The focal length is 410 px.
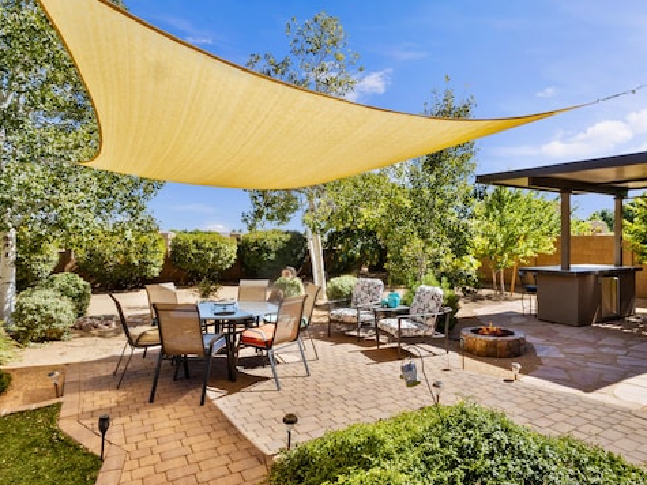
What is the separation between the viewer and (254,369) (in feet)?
16.9

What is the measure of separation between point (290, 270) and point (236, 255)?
21.7ft

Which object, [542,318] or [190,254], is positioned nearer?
[542,318]

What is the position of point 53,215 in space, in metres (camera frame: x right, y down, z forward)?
(-4.41, -0.43, 7.14)

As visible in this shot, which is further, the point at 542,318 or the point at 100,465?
the point at 542,318

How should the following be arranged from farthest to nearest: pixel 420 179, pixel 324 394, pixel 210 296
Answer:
pixel 210 296
pixel 420 179
pixel 324 394

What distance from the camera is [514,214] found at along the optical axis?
35.3 ft

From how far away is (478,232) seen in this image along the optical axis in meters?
9.70

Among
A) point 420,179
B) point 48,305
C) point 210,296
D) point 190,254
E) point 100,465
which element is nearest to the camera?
point 100,465

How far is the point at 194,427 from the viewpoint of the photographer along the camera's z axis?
139 inches

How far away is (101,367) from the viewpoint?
216 inches

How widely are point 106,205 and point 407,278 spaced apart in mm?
5726

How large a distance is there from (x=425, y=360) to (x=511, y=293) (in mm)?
7499

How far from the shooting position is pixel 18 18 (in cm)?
680

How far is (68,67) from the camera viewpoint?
7.49 metres

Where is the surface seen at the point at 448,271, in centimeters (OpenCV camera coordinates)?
(297, 69, 943)

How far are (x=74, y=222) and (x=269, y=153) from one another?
4.71 m

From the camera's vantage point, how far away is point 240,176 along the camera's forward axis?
4.79 meters

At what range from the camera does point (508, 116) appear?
10.4 feet

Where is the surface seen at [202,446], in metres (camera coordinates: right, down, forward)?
(-0.92, 1.56, 3.19)

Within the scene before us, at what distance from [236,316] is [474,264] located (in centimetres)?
674

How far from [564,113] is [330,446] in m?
3.20

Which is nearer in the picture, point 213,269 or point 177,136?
point 177,136
